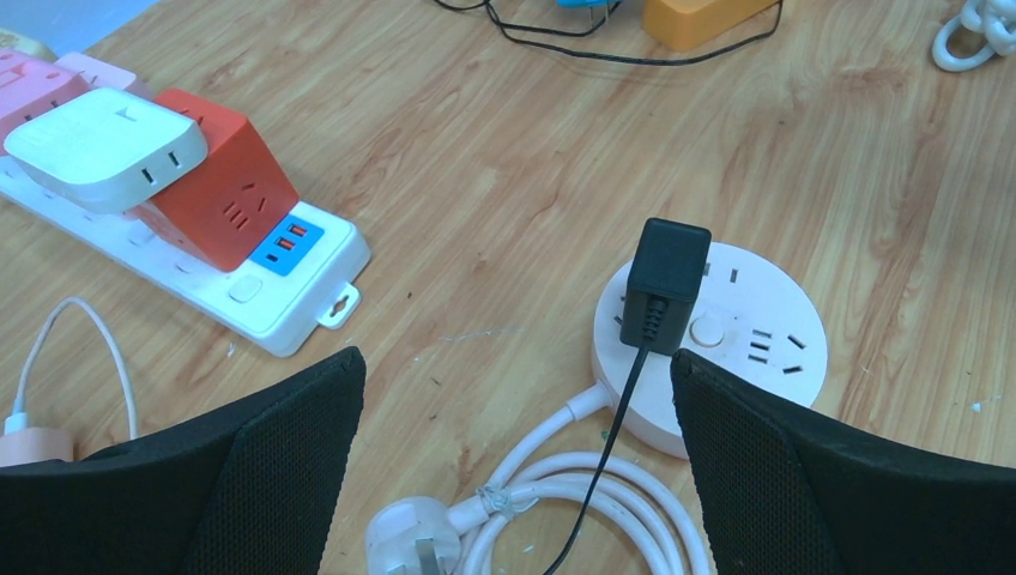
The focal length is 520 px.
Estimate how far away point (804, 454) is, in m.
0.078
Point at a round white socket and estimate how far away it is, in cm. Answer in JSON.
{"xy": [756, 332], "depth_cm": 22.7}
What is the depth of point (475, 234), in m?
0.308
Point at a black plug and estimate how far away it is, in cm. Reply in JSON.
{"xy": [667, 264], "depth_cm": 19.3}
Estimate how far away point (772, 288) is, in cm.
23.8
